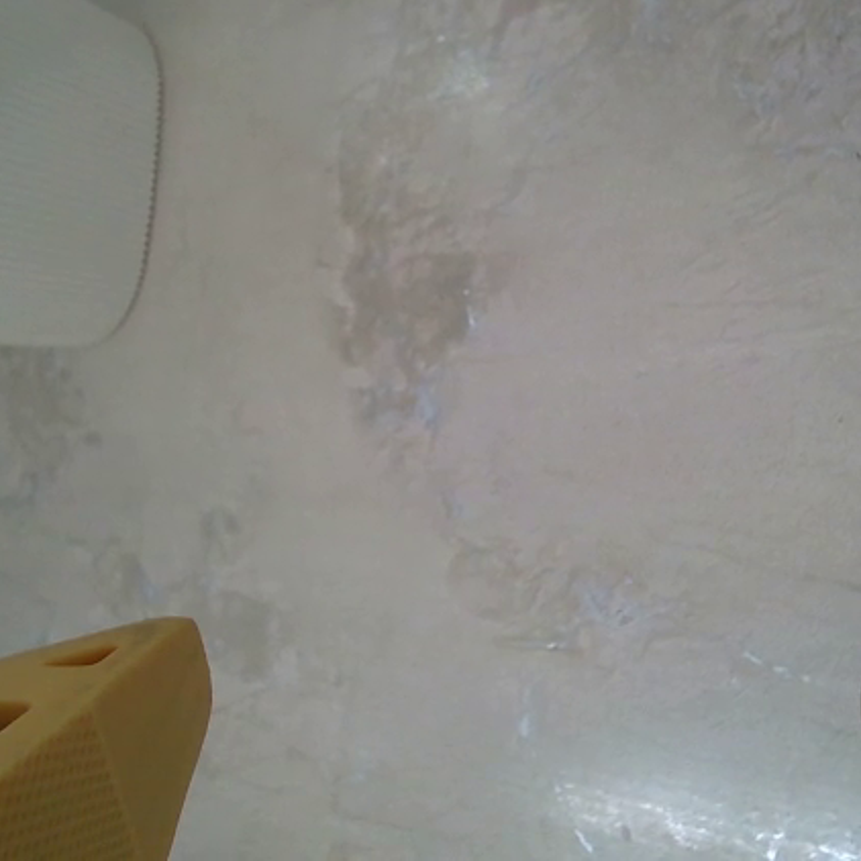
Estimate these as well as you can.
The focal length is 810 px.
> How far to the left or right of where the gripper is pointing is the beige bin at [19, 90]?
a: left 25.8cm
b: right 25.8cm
a
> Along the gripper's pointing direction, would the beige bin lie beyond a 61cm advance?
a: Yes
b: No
b
